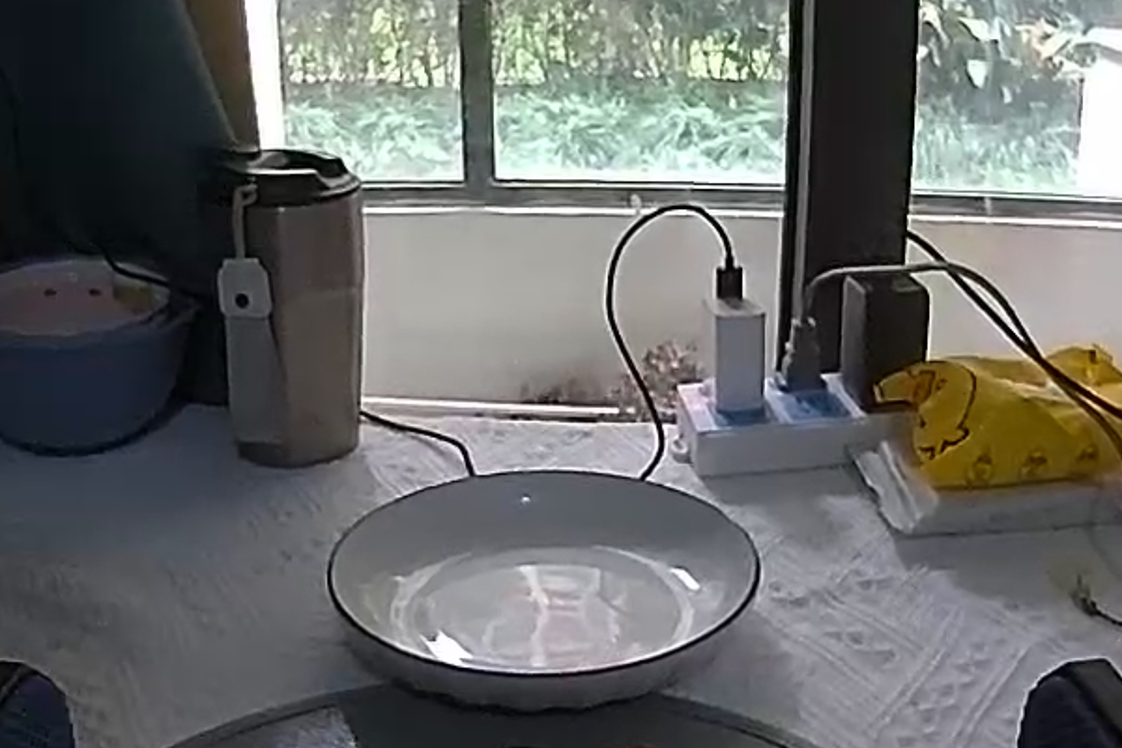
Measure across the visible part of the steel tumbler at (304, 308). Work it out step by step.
Actual size: about 7.9 cm
Edges: (217, 307), (363, 309)
Size in the image = sqrt((363 - 217)^2 + (309 - 307)^2) = 146 px
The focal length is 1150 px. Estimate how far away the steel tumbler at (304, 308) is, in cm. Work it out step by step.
Distance = focal length * actual size / size in the image = 1150 * 7.9 / 146 = 62.2 cm
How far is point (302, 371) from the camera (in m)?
0.610
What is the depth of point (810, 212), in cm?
68.9
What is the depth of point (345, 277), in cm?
61.0
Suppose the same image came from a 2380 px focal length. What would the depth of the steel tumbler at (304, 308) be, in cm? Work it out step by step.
Distance = focal length * actual size / size in the image = 2380 * 7.9 / 146 = 128.8 cm
